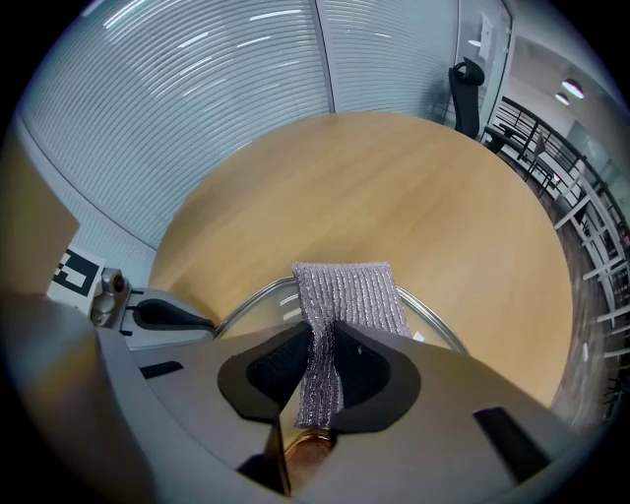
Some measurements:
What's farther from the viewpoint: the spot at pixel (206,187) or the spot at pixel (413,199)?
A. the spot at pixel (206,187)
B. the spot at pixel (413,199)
A.
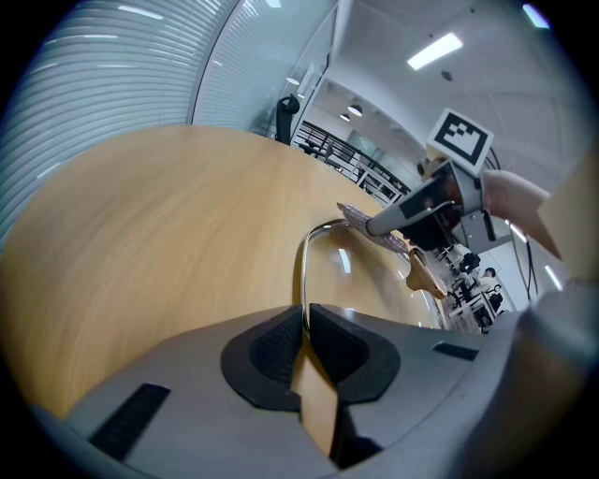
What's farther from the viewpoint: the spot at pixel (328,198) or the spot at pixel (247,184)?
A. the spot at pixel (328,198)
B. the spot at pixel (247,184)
A.
